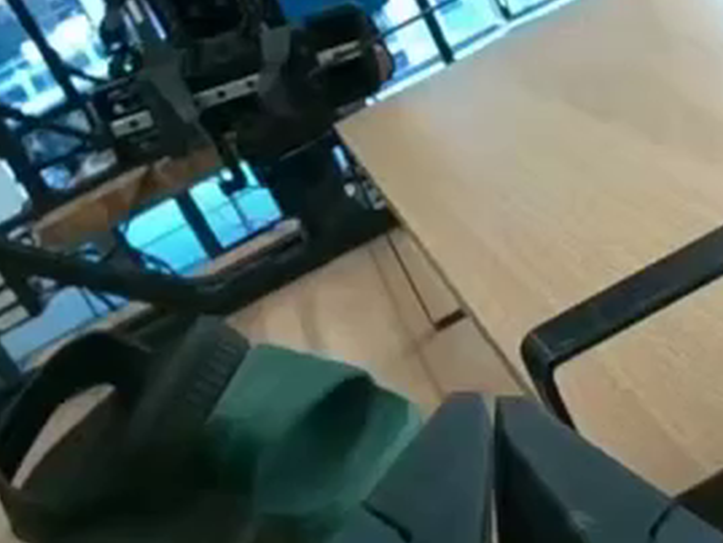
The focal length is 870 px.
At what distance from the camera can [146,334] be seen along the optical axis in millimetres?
803

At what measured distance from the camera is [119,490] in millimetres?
409

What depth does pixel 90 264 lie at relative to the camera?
74.2 centimetres

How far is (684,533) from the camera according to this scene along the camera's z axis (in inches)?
2.75

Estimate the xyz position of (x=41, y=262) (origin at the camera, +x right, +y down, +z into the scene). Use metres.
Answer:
(-0.258, -0.007, 0.736)

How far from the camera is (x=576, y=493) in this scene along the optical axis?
0.256 feet

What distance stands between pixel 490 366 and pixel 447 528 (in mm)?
431

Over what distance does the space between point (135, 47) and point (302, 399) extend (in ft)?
0.935

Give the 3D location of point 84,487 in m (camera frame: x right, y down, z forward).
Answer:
(-0.130, 0.102, 0.424)

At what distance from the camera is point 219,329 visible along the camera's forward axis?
0.381 metres

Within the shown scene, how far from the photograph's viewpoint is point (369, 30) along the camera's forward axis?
1.984 ft

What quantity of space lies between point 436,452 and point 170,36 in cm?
55.1

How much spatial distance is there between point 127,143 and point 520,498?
54.9 cm

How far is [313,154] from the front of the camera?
736 millimetres

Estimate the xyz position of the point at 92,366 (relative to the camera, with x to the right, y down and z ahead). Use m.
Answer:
(-0.144, 0.052, 0.486)

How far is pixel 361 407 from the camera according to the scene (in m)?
0.457
